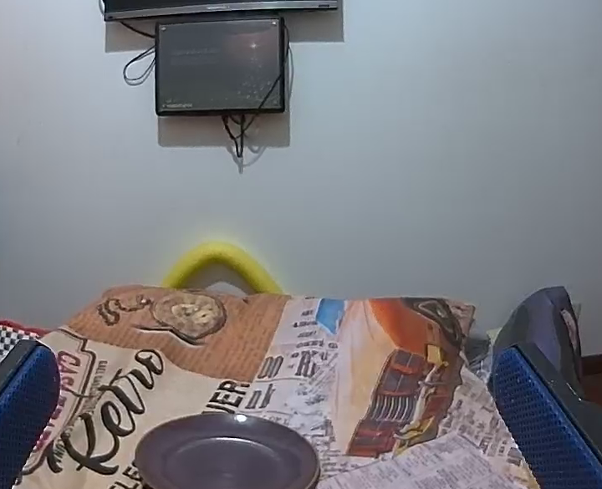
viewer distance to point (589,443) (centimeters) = 8.0
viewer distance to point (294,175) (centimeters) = 159.3
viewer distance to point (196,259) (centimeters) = 161.5
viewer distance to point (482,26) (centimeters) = 148.0
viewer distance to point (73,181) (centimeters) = 159.4
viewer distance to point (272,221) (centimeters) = 162.7
